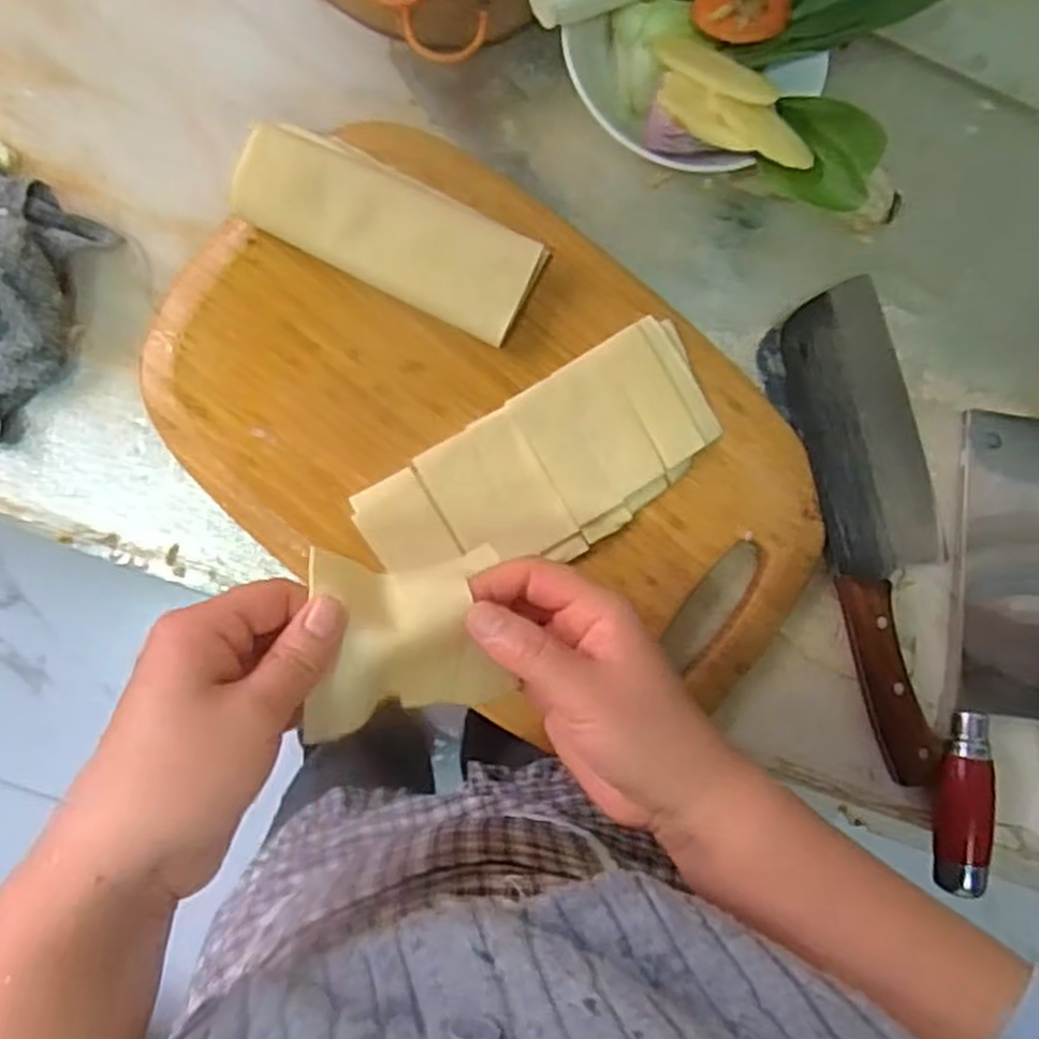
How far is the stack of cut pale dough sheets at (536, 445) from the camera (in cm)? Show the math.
Opposite edges: (386, 570), (696, 378)
Physical size ≈ 20.1 cm
Apparent size = √((696 − 386)² + (570 − 378)²) = 365 px
Focal length ≈ 840 px
Distance = focal length × physical size / apparent size = 840 × 20.1 / 365 = 46.3 cm
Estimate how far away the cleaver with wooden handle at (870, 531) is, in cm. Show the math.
Opposite edges: (809, 298), (935, 773)
Physical size ≈ 29.0 cm
Apparent size = √((935 − 809)² + (773 − 298)²) = 491 px
Distance = focal length × physical size / apparent size = 840 × 29.0 / 491 = 49.6 cm
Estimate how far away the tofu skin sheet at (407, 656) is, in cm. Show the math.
Opposite edges: (314, 689), (513, 687)
Physical size ≈ 8.2 cm
Apparent size = √((513 − 314)² + (689 − 687)²) = 199 px
Distance = focal length × physical size / apparent size = 840 × 8.2 / 199 = 34.6 cm
